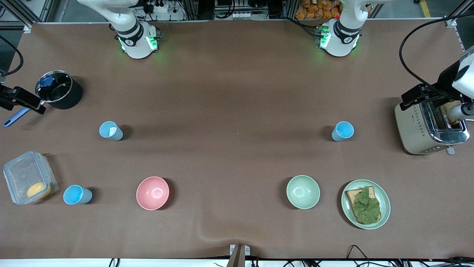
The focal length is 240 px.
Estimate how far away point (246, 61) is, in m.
1.24
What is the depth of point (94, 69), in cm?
126.1
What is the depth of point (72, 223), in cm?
100.6
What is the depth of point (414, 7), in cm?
241.0
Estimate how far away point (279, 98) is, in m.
1.18
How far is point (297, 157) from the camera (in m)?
1.08
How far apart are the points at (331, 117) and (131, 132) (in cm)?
95.4
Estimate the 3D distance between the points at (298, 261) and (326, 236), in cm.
15.0
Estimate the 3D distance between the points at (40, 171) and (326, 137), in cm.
124.8
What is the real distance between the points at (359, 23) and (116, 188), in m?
1.29
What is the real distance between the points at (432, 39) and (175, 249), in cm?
163.8
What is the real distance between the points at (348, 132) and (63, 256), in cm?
128.7
